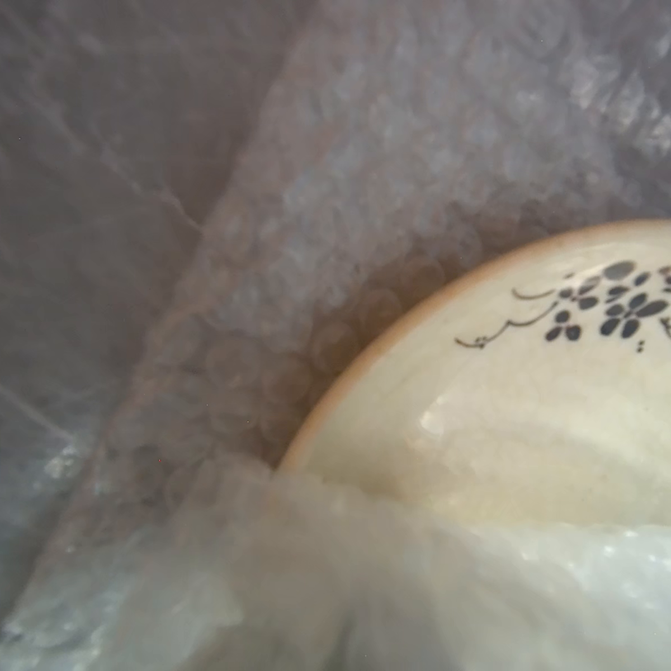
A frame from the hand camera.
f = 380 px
> With a tolerance of 0.03 meters, is the gripper pointed at the black blotch seen at (618,271)?
No.
> How should I move — left/right, up/down — so the gripper aims at the bubble wrap seen at (461,129)? Tell me briefly.
It needs 0.014 meters right and 0.088 meters up.
> in my own camera frame should I move up or down so I'm pointing straight at the cream round ceramic plate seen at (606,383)
Tell me briefly.
Up, toward the cream round ceramic plate.
> Whether the cream round ceramic plate is to the gripper's right.
Yes.
> Distance from the jaw tips to the bubble wrap seen at (461,129) along the approach axis? Tell me briefly.
0.020 meters or so.
> Project the fingertip-to-black blotch seen at (618,271) vector onto the approach axis: how long is it? Tell me briefly.
I'd say 0.025 meters.
> How far ahead of the fingertips is the cream round ceramic plate, measured along the gripper's pointing direction? Tell me briefly.
Looks like 0.031 meters.
